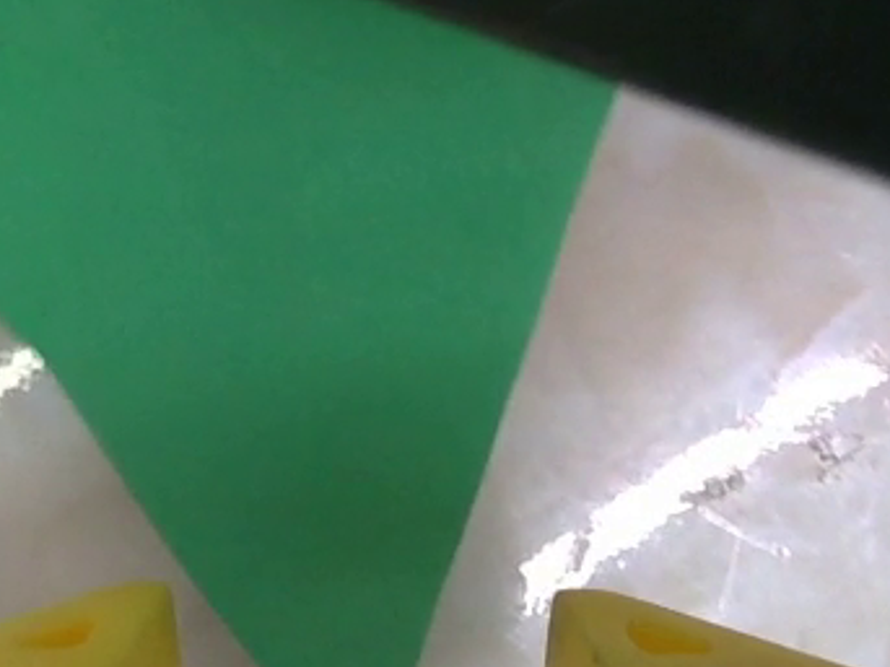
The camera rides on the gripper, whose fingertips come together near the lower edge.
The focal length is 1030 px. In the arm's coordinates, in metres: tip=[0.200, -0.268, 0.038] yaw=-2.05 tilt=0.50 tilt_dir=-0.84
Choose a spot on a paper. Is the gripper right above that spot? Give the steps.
Paper: at (260, 201)
Spot straight below the gripper: (321, 557)
Gap right in the image ≈ -0.007 m
Gap up in the image ≈ 0.041 m
Image right, in the arm's axes = (cos(yaw), sin(yaw)) = (cos(-2.05), sin(-2.05)) = (-0.461, -0.887)
Image up, in the arm's axes = (-sin(yaw), cos(yaw)) = (0.887, -0.461)
Move = gap right × image right + gap up × image up = -0.007 × (-0.461, -0.887) + 0.041 × (0.887, -0.461) = (0.040, -0.013) m
Goal = tip + move = (0.200, -0.268) + (0.040, -0.013) = (0.240, -0.281) m
Length of the move = √(0.040² + (-0.013)²) = 0.042 m
Lined up (within 0.02 m)? 0.042 ≥ 0.02, so no
